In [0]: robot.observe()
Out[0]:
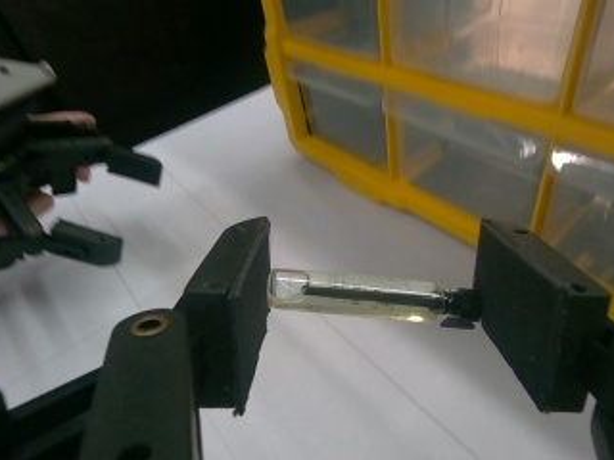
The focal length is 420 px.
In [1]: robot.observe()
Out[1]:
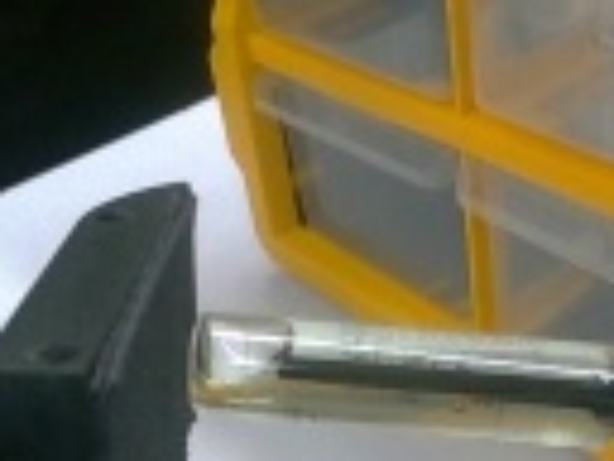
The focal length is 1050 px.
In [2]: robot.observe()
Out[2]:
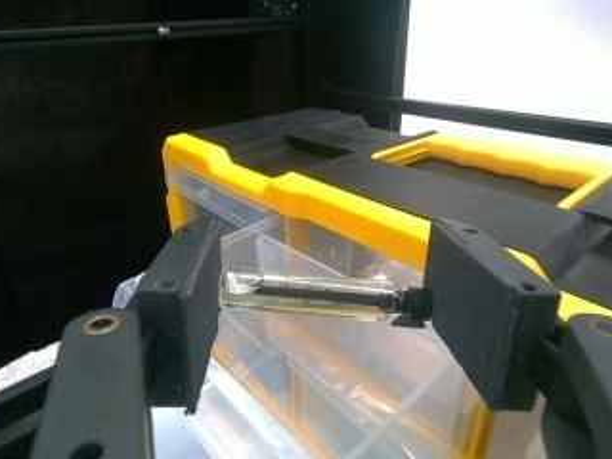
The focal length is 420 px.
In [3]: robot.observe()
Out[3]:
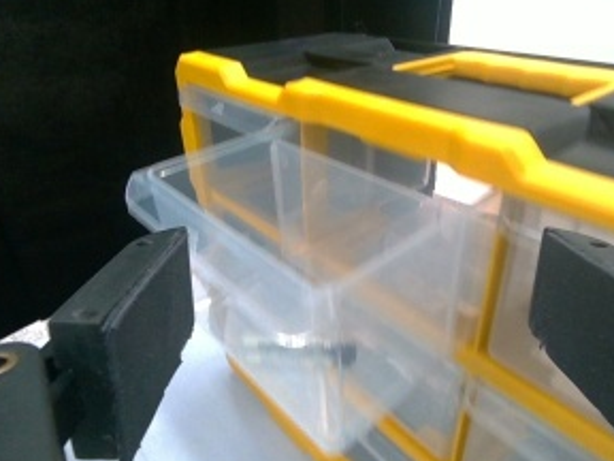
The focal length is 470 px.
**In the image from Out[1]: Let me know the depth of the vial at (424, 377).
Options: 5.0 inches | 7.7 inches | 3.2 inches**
3.2 inches

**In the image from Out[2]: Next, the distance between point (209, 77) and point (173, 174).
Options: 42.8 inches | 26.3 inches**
42.8 inches

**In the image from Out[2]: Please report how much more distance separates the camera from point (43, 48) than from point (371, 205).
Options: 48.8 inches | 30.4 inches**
30.4 inches

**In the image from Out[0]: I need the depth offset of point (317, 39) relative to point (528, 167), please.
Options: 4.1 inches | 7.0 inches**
4.1 inches

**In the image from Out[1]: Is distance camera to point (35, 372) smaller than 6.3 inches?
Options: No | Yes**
Yes

